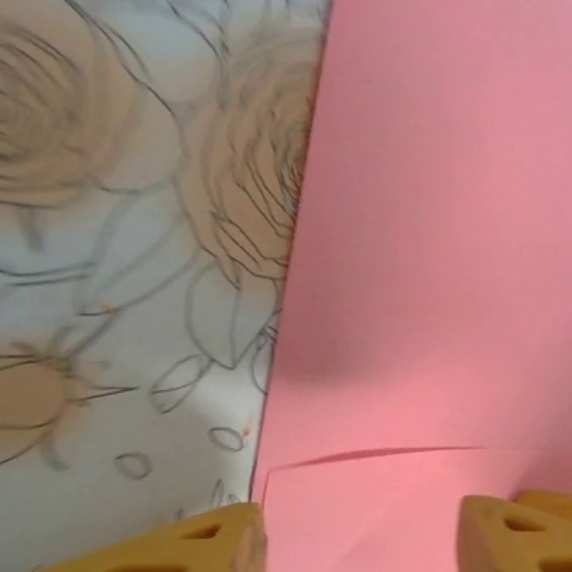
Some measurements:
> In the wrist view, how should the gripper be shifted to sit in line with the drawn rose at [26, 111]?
Left: 4.0 cm, up: 6.5 cm.
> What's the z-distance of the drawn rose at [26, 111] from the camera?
~6.7 cm.
